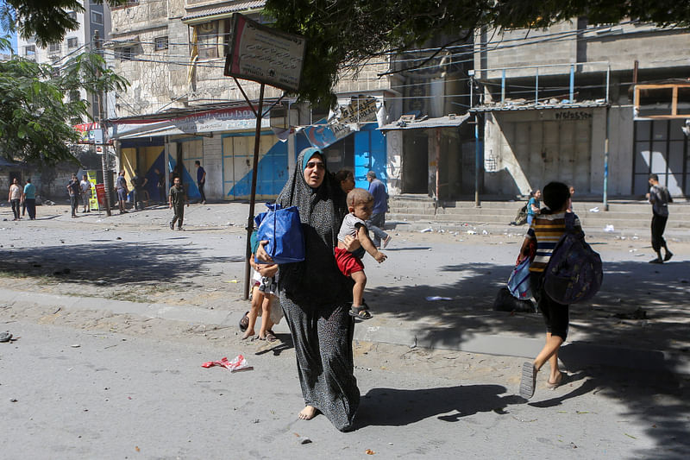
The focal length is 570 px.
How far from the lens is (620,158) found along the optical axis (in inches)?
806

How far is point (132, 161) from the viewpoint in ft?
97.2

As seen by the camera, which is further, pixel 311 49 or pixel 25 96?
pixel 25 96

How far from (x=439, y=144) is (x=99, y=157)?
28822mm

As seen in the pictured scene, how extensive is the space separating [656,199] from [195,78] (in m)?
20.4

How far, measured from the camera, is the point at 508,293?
6449 millimetres

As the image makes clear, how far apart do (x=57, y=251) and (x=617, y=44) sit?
60.2 ft

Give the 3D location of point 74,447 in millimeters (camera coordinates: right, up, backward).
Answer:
(-1621, -1303, -3406)

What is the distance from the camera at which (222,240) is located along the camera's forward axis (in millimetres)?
15375

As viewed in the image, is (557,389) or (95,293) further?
(95,293)

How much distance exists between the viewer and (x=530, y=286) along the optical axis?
4559 mm

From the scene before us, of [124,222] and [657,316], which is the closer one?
[657,316]

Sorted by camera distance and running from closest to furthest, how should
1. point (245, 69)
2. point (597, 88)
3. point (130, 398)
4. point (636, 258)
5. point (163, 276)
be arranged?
1. point (130, 398)
2. point (245, 69)
3. point (163, 276)
4. point (636, 258)
5. point (597, 88)

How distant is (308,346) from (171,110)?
23991mm

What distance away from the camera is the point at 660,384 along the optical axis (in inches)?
180

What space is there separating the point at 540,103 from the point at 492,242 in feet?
21.8

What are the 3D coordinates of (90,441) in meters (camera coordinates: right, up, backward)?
(-1.56, -1.30, -3.49)

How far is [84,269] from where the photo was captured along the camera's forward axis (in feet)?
33.4

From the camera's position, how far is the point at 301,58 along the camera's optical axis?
20.7 ft

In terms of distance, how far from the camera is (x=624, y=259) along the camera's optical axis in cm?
1138

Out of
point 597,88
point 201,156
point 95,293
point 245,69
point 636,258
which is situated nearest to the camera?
point 245,69

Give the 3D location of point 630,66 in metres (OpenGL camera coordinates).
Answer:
(9.62, 5.49, -19.12)

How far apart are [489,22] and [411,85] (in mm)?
15445
